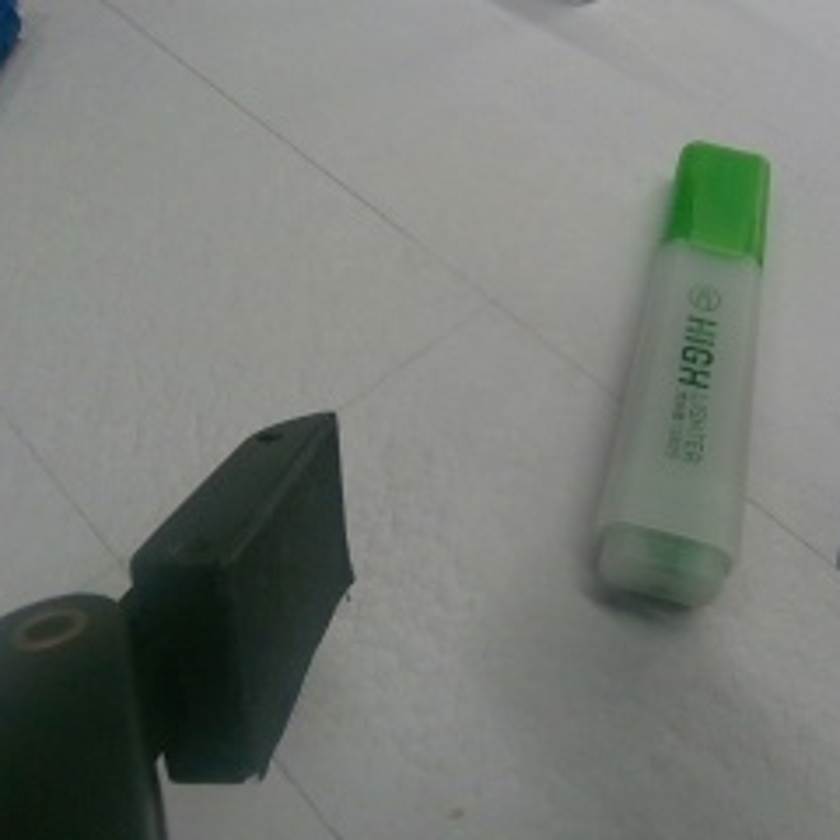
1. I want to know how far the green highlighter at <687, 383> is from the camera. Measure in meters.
Depth: 0.149 m.
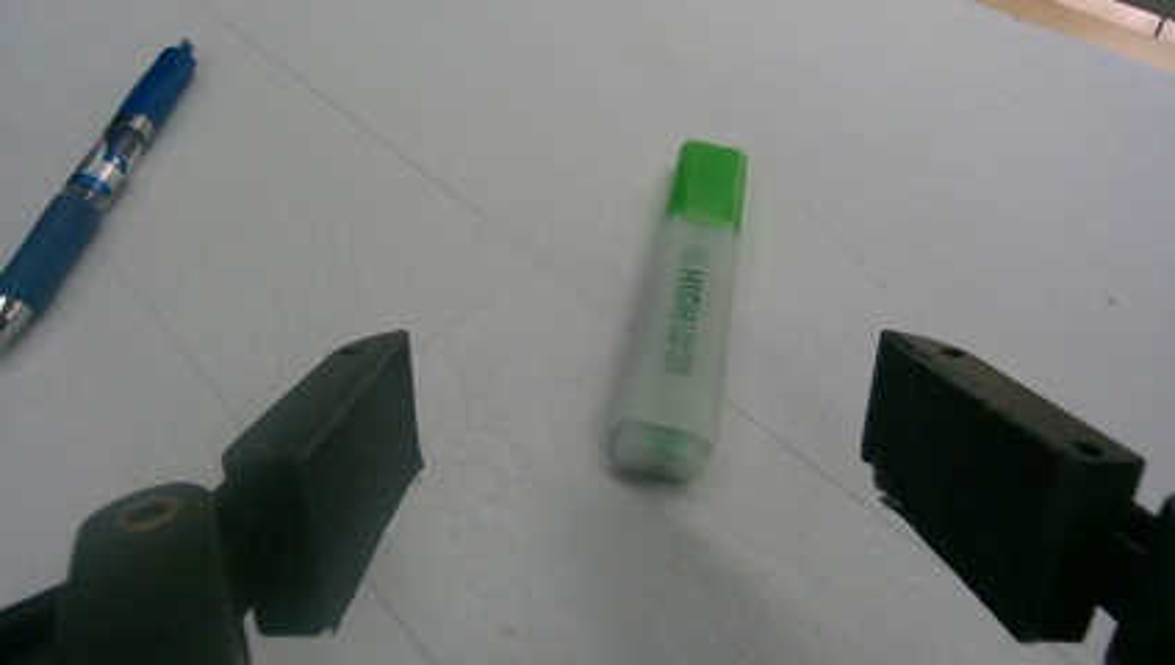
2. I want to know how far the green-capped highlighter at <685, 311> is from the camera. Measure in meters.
Depth: 0.162 m.
